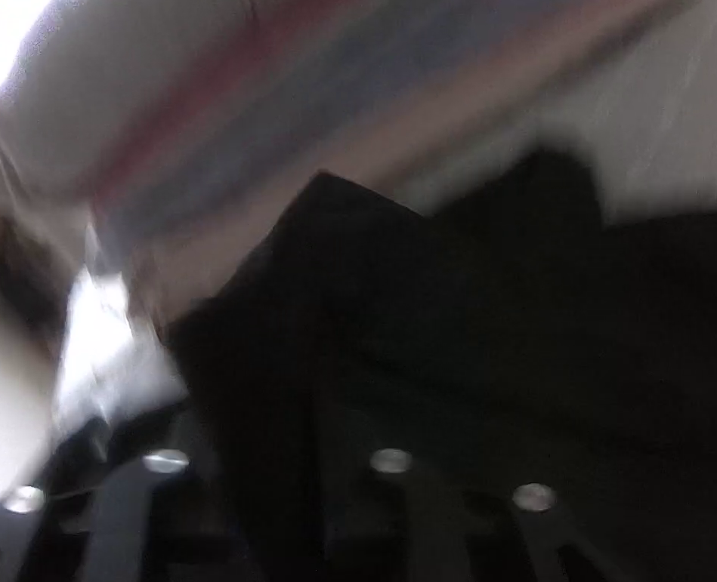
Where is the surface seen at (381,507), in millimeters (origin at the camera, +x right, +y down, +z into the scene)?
(6, 39, 79)

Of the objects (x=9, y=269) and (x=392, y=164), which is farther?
(x=9, y=269)

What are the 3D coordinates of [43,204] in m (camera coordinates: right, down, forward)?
(-0.395, -0.108, 0.484)

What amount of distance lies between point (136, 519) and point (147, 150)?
1.581ft

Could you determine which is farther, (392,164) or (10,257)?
(10,257)

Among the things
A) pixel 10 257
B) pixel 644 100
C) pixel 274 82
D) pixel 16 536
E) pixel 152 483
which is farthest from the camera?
pixel 10 257

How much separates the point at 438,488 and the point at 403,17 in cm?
41.8

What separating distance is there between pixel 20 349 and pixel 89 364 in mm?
1398

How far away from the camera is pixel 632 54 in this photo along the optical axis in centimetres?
35.5

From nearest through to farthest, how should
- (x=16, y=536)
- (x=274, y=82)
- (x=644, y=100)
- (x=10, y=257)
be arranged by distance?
(x=16, y=536), (x=644, y=100), (x=274, y=82), (x=10, y=257)

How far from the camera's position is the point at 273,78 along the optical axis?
0.411 m

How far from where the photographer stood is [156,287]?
1.749 feet

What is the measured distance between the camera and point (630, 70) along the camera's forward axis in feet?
1.175

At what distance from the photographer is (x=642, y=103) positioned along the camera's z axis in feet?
1.087

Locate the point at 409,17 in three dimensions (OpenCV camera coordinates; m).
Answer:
(0.057, -0.253, 0.382)

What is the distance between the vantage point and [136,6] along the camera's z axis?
0.337 metres

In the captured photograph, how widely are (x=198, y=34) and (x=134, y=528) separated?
441 mm

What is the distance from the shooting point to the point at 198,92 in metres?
0.425

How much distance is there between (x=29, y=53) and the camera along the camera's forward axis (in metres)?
0.341

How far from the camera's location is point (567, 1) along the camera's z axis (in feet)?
1.144

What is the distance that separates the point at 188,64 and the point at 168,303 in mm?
280

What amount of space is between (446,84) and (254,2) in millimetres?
198
